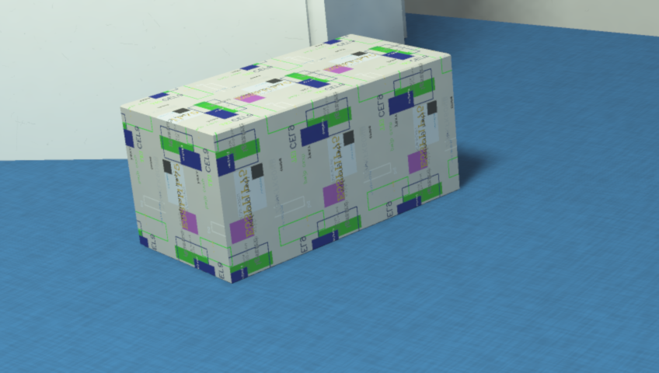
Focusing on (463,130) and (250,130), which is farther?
(463,130)

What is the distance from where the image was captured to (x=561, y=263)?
1.977ft

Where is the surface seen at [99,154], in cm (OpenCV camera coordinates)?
(-12.2, -1.7, 78.2)

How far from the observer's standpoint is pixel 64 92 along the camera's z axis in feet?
2.536

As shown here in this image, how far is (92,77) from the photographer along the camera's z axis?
0.766 meters

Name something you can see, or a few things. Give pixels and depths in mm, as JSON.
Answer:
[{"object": "box", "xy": [291, 153], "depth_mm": 618}]

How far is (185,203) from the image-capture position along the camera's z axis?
2.040 ft

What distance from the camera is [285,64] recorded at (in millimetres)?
677

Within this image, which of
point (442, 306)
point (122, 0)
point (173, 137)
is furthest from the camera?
point (122, 0)

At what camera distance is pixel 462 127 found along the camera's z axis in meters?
0.776

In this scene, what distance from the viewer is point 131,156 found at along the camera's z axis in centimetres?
64.5

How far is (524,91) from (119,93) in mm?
226

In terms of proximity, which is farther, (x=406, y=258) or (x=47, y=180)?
(x=47, y=180)

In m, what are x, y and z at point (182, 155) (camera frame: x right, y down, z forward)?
(-0.061, -0.013, 0.612)

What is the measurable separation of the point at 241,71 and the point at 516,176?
14.0 cm

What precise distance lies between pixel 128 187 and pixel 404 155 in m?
0.154

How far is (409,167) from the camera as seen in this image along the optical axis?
2.185ft

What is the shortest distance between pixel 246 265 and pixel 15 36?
22.7cm
